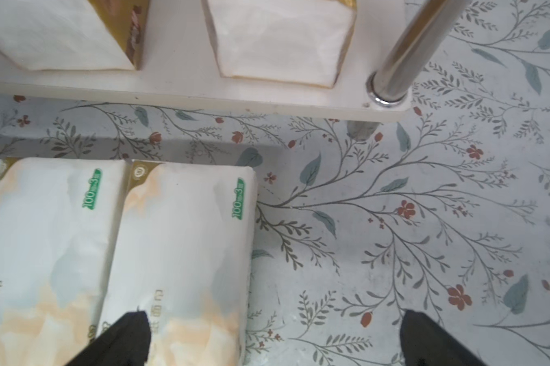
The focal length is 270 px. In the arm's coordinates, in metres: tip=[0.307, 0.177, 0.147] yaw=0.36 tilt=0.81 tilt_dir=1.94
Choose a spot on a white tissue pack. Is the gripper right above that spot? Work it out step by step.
White tissue pack: at (181, 259)
Going straight down, the gripper lands at: (277, 302)
Offset right in the image ≈ -0.061 m
Offset up in the image ≈ 0.026 m
Image right, in the arm's axes = (cos(yaw), sin(yaw)) = (cos(0.36), sin(0.36)) = (0.936, 0.352)
Image up, in the arm's axes = (-sin(yaw), cos(yaw)) = (-0.352, 0.936)
Move = offset right * image right + offset up * image up = -0.061 * (0.936, 0.352) + 0.026 * (-0.352, 0.936) = (-0.066, 0.003) m
Target = tip + move = (0.307, 0.177) + (-0.066, 0.003) = (0.241, 0.180) m
Distance to move = sqrt((-0.066)^2 + 0.003^2) = 0.066 m
Lined up (within 0.02 m)? 0.066 >= 0.02, so no
